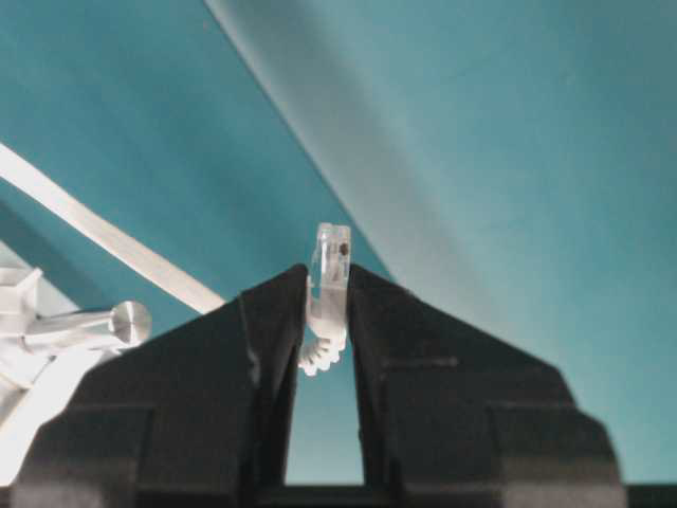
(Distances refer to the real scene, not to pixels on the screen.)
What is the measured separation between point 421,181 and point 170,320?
6.42 inches

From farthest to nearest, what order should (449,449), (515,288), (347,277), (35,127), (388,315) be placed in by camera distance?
(515,288)
(35,127)
(347,277)
(388,315)
(449,449)

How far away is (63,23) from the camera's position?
0.269 meters

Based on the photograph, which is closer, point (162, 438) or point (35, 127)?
point (162, 438)

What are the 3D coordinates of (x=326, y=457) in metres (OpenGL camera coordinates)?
(-0.004, -0.091, -0.325)

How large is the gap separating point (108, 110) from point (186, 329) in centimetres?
19.4

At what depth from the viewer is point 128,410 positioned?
0.264ft

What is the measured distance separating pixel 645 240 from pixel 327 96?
195 mm

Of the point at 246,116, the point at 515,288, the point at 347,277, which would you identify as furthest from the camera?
the point at 515,288

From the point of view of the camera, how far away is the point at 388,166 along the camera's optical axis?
1.200 feet

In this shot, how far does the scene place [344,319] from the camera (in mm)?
149

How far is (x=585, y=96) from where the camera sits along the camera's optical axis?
33.1 cm

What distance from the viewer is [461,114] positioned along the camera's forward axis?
34.8 centimetres

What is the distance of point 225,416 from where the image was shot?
0.264ft

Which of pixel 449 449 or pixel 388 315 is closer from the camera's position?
pixel 449 449

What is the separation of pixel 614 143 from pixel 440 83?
0.306 feet

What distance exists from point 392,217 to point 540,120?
0.301ft

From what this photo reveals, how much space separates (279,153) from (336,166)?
35 millimetres

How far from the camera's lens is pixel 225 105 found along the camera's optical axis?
32.0 centimetres

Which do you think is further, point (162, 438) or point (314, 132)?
point (314, 132)

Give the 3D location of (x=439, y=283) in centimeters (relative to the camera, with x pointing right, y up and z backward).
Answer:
(6.3, -1.2, -41.4)

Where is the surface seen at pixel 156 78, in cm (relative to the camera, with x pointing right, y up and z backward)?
(-7.6, 7.9, -29.5)

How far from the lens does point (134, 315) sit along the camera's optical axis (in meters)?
0.178
